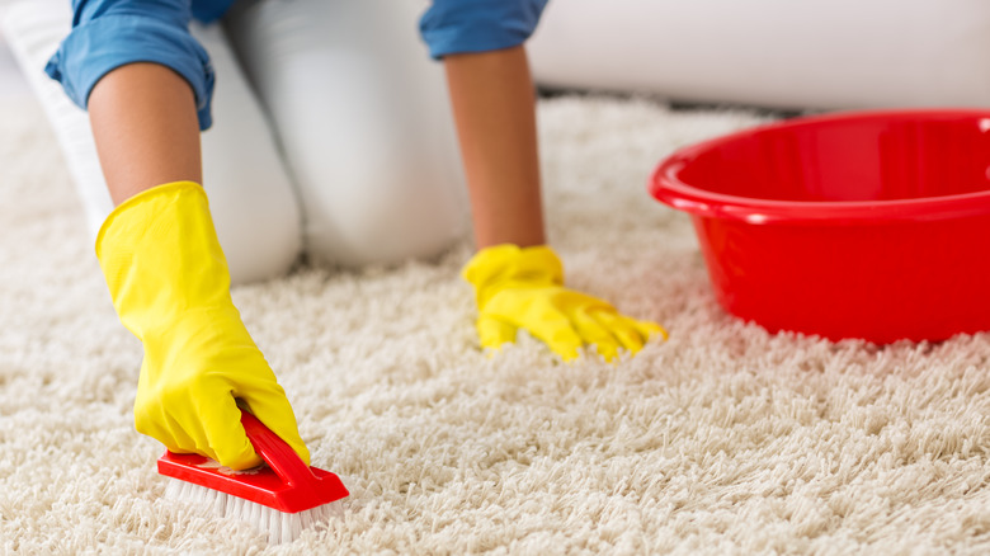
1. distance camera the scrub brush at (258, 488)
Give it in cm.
108.3 cm
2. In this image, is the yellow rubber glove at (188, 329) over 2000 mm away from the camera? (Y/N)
N
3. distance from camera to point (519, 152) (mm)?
1516 mm
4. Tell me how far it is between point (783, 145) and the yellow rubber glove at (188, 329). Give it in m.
0.734 m
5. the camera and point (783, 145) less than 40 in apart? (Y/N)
N
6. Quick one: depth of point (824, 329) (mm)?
1332 mm
